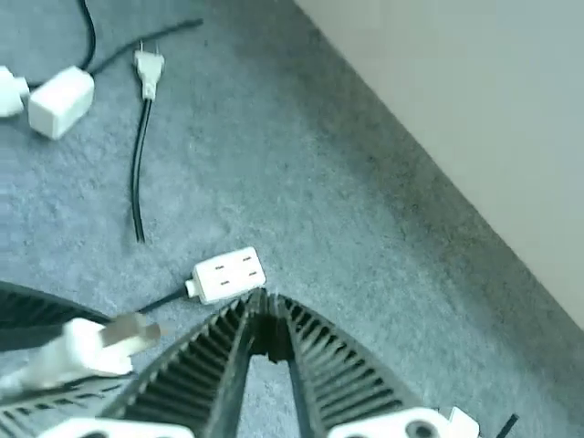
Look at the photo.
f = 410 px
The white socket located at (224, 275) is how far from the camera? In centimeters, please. Maybe 30.0 cm.
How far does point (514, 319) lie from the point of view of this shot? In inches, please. Looks like 16.9 in.
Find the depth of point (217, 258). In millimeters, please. Its depth is about 302 mm.
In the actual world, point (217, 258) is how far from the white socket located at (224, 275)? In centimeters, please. roughly 1.3 cm
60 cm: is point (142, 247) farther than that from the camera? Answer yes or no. no
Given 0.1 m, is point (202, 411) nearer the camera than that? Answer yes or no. yes
